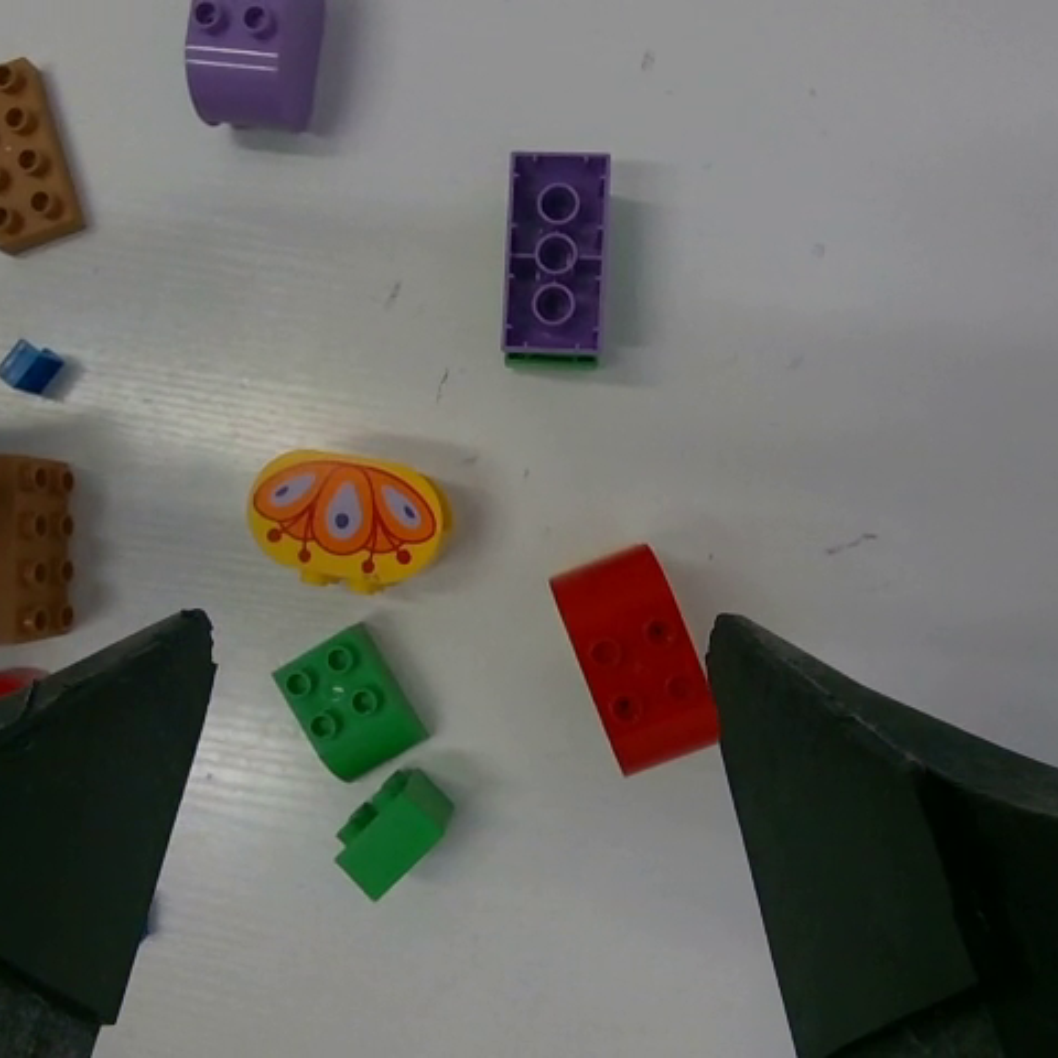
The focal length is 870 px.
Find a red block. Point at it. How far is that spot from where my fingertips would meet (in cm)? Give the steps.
Where the fingertips would meet: at (455, 632), depth ≈ 14.9 cm
Red block: at (629, 633), depth ≈ 24.5 cm
Ahead = object depth − fingertip depth = 24.5 − 14.9 = 9.6 cm
Right of the fingertips ≈ 4.6 cm
Down from the fingertips ≈ 1.2 cm
Total distance = √(ahead² + right² + down²) = √(9.6² + 4.6² + 1.2²) = 10.7 cm
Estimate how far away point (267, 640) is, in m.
0.308
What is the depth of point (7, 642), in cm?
28.3
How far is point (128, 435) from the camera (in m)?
0.313
